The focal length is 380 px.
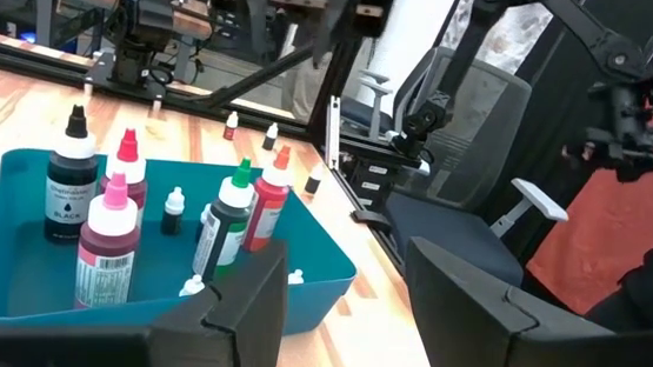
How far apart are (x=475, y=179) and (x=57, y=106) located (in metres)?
1.921

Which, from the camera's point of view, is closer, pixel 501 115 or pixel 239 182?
pixel 239 182

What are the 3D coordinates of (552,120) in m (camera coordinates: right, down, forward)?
(1.219, -0.339, 2.085)

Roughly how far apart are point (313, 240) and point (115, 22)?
52.6 cm

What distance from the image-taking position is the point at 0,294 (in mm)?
243

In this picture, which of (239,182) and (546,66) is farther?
(546,66)

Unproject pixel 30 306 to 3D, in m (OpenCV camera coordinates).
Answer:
(-0.212, 0.088, 0.262)

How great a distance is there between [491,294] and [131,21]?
2.261 feet

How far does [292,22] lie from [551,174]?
2.143 m

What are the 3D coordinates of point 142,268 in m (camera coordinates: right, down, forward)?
(-0.165, 0.077, 0.336)

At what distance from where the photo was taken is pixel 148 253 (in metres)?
0.355

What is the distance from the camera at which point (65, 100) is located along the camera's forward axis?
1.923ft

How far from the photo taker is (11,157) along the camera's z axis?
29.4cm

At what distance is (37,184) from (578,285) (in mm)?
2444

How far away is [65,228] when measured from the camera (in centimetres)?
31.6

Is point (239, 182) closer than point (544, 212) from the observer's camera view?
Yes

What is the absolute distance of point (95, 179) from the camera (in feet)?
1.052

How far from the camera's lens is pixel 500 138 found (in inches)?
77.53

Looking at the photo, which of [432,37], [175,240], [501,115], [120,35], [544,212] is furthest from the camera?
[432,37]

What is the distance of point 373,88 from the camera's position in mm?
3546

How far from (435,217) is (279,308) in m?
1.731

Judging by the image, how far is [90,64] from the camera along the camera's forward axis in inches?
28.66

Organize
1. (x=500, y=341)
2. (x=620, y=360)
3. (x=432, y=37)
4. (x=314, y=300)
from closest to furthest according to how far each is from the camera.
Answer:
(x=620, y=360) < (x=500, y=341) < (x=314, y=300) < (x=432, y=37)
